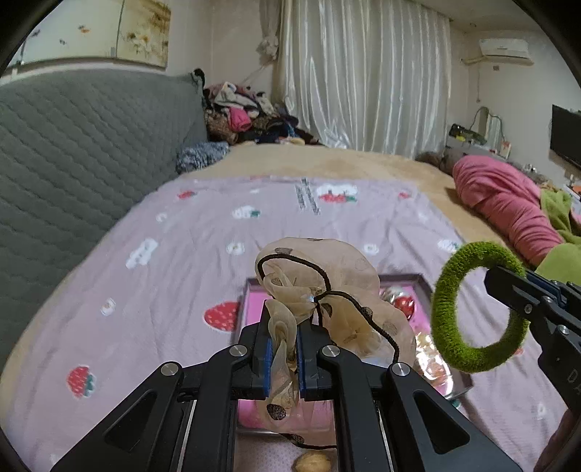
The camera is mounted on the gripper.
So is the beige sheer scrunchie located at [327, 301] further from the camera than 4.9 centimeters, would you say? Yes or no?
Yes
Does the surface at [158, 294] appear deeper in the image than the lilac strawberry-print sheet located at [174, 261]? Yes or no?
No
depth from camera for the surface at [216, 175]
Around 87 centimeters
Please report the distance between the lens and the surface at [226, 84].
Around 146 centimeters
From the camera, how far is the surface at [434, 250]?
Around 44 centimeters
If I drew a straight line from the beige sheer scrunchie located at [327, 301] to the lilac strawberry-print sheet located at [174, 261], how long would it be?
Around 39 centimeters
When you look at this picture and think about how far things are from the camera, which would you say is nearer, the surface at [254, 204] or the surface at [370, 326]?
The surface at [370, 326]
